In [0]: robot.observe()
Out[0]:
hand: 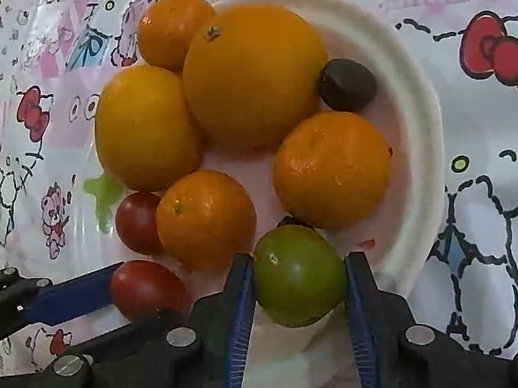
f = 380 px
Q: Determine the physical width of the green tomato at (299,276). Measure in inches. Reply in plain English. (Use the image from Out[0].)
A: It's about 1.1 in across.
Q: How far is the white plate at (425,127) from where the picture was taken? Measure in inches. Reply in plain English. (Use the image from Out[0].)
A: 5.0 in.
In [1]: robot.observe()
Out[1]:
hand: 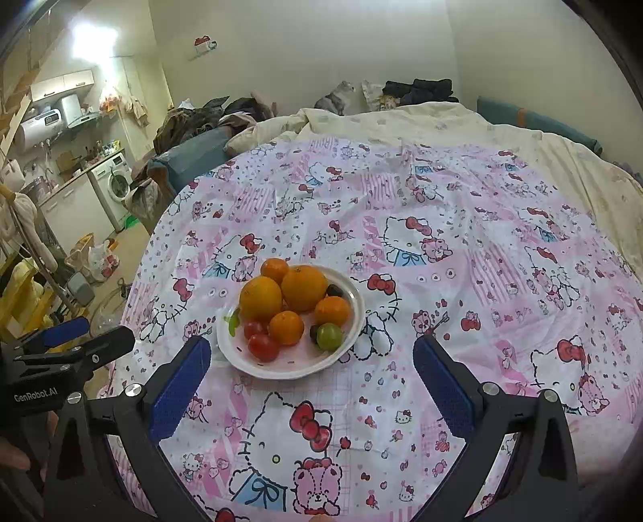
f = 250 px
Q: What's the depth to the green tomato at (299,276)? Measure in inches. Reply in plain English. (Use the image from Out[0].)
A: Its depth is about 4.3 in.
